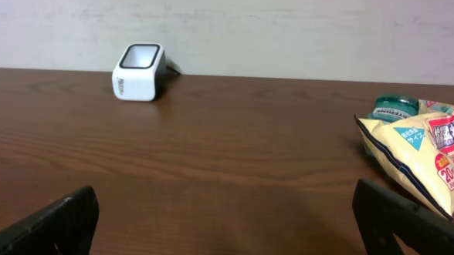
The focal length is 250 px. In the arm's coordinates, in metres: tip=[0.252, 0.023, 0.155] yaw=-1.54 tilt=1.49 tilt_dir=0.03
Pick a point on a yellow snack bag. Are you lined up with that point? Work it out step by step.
Yellow snack bag: pixel (418, 145)
Going straight down, the gripper lands: below the picture
Error right in the picture ≈ 0.205 m
Error up in the picture ≈ 0.147 m
Picture right, in the arm's axes = (cos(yaw), sin(yaw)) = (cos(-1.54), sin(-1.54)) = (0.031, -1.000)
Picture up, in the arm's axes = (-sin(yaw), cos(yaw)) = (1.000, 0.031)
Move = error right × picture right + error up × picture up = 0.205 × (0.031, -1.000) + 0.147 × (1.000, 0.031) = (0.153, -0.200) m
Goal = tip + move = (0.252, 0.023) + (0.153, -0.200) = (0.405, -0.177) m
Distance to move = √(0.153² + (-0.200)²) = 0.252 m
Lined up (within 0.02 m)? 0.252 ≥ 0.02, so no
